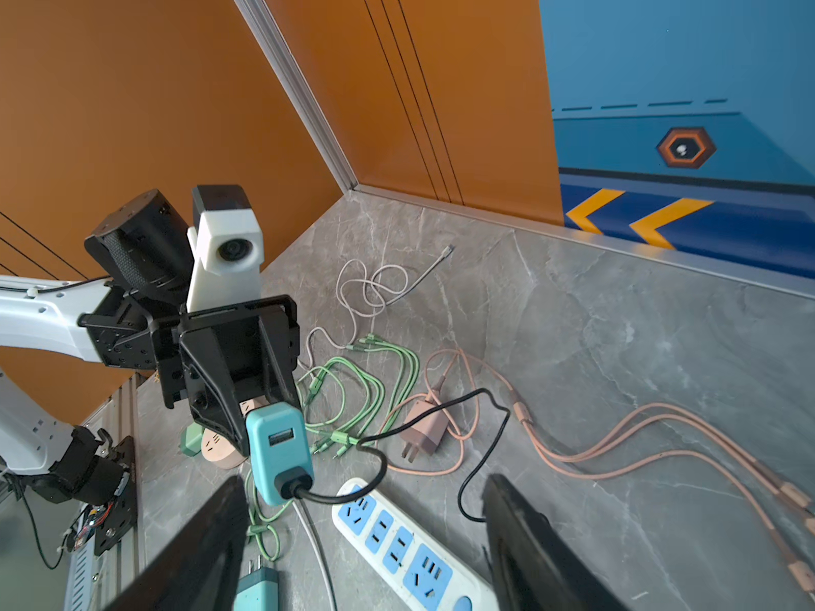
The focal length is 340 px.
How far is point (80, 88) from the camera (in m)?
0.65
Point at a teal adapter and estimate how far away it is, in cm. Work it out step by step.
Position in the image: (275, 423)
Edge pixels: (250, 459), (308, 448)
Apparent size = √((308 − 250)² + (459 − 448)²) = 59 px
Actual size ≈ 2.8 cm
Distance from the camera = focal length × actual size ÷ apparent size = 340 × 2.8 ÷ 59 = 16.1 cm
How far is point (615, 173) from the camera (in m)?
0.42
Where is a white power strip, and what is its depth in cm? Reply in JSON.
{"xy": [428, 578], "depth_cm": 29.1}
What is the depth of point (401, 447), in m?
0.41
